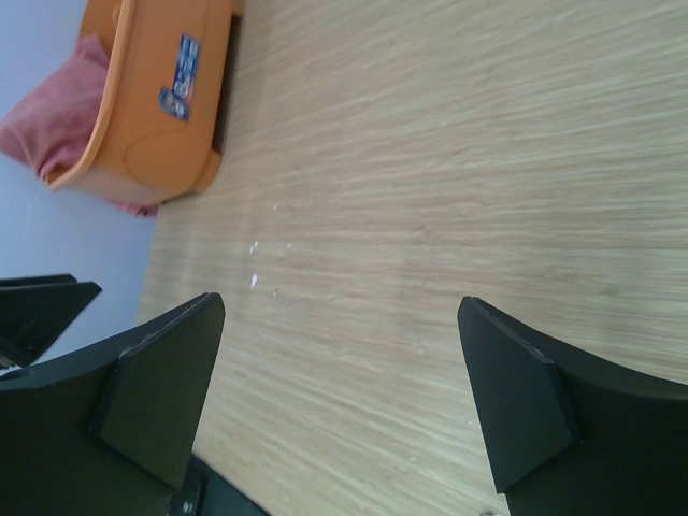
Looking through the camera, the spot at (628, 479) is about 6.4 centimeters away.
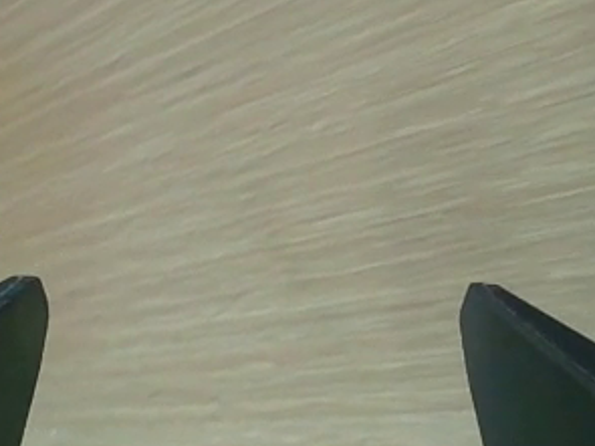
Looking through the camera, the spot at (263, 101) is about 49.8 centimeters away.
